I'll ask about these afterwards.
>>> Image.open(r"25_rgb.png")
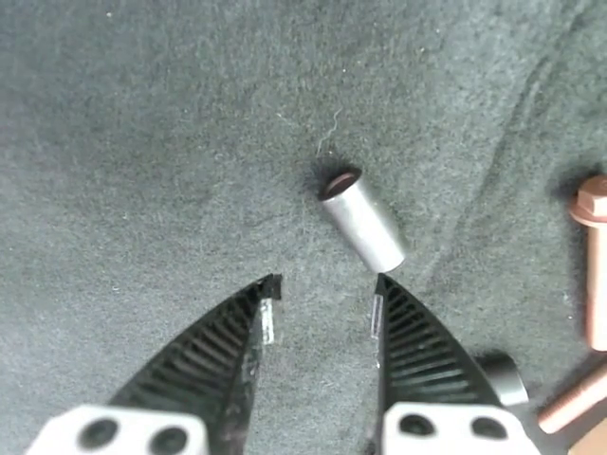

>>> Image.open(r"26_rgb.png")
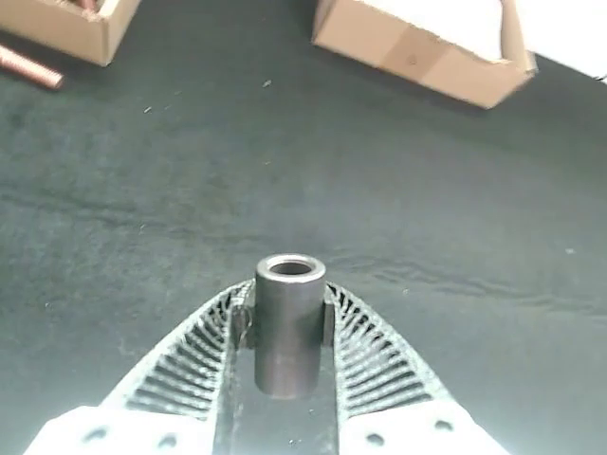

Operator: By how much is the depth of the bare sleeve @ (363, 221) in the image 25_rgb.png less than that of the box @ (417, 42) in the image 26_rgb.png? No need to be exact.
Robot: 8 inches
